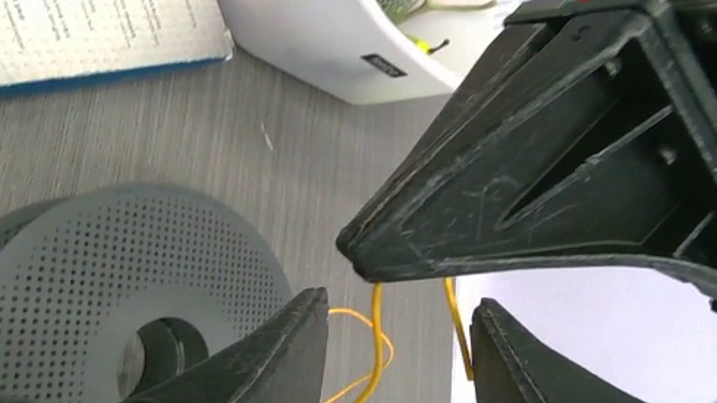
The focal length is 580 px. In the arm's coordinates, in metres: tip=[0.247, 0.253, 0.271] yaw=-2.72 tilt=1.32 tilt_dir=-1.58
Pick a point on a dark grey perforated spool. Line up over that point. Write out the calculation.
Dark grey perforated spool: pixel (44, 295)
Going straight down, the gripper lands at: (29, 316)
Offset right in the picture ≈ 0.005 m
Offset up in the picture ≈ 0.010 m
Picture right, in the arm's axes = (cos(yaw), sin(yaw)) = (cos(-2.72), sin(-2.72)) = (-0.912, -0.409)
Picture up, in the arm's axes = (-sin(yaw), cos(yaw)) = (0.409, -0.912)
Move = offset right * picture right + offset up * picture up = 0.005 * (-0.912, -0.409) + 0.010 * (0.409, -0.912) = (0.000, -0.011) m
New position = tip + move = (0.247, 0.253) + (0.000, -0.011) = (0.247, 0.242) m
Length of the move = sqrt(0.000^2 + (-0.011)^2) = 0.011 m
Lined up before the move (within 0.02 m)? 0.011 < 0.02, so yes
